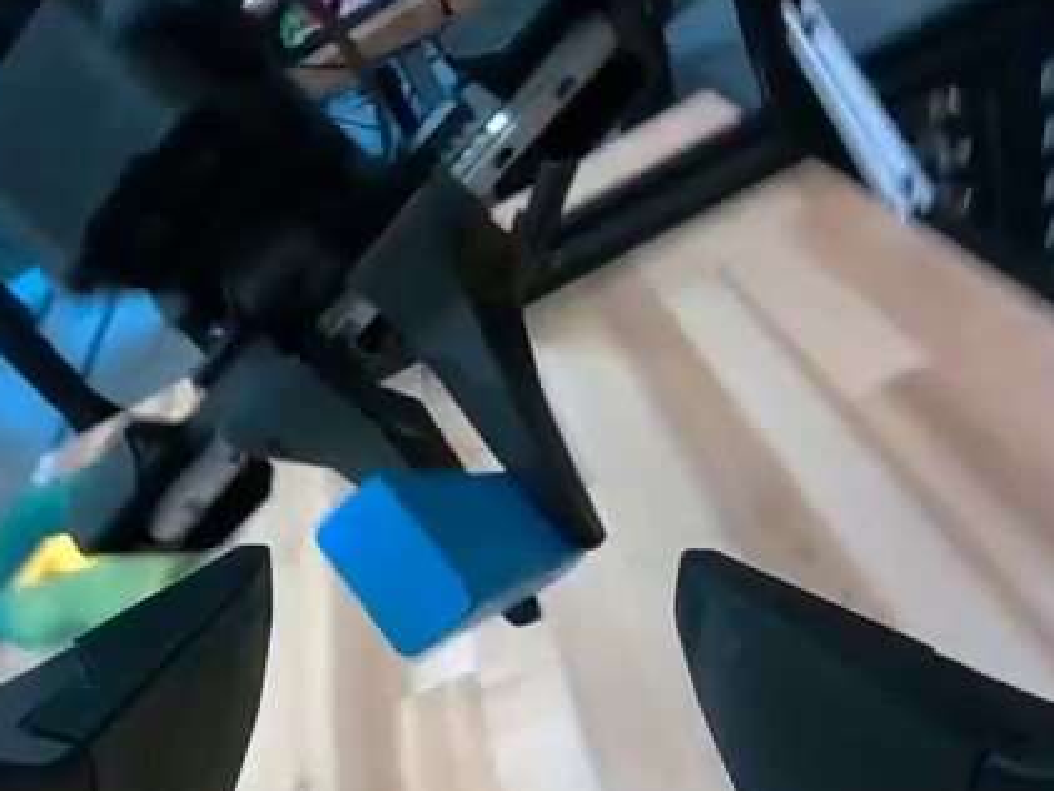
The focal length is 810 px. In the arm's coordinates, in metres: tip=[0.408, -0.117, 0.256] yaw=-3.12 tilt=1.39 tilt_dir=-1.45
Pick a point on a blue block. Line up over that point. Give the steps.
Blue block: pixel (439, 561)
Spot straight below the gripper: (482, 587)
Offset right in the picture ≈ -0.004 m
Offset up in the picture ≈ 0.004 m
Picture right, in the arm's axes = (cos(yaw), sin(yaw)) = (cos(-3.12), sin(-3.12)) = (-1.000, -0.022)
Picture up, in the arm's axes = (-sin(yaw), cos(yaw)) = (0.022, -1.000)
Move = offset right × picture right + offset up × picture up = -0.004 × (-1.000, -0.022) + 0.004 × (0.022, -1.000) = (0.004, -0.004) m
New position = tip + move = (0.408, -0.117) + (0.004, -0.004) = (0.412, -0.121) m
Distance to move = √(0.004² + (-0.004)²) = 0.006 m
Lined up already (within 0.02 m)? 0.006 < 0.02, so yes
